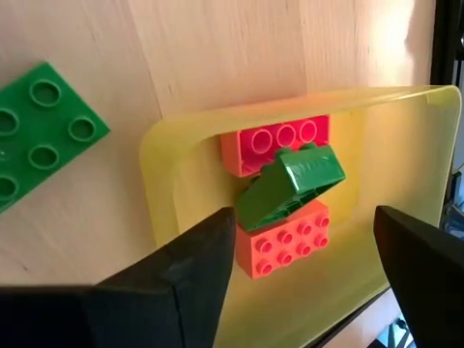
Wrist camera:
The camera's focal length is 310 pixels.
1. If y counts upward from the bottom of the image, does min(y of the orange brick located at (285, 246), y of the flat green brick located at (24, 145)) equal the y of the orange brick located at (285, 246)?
yes
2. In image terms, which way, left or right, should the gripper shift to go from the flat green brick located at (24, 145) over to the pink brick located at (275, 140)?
right
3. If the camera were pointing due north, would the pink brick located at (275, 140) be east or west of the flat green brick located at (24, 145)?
east
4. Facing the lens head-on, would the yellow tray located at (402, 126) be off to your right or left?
left
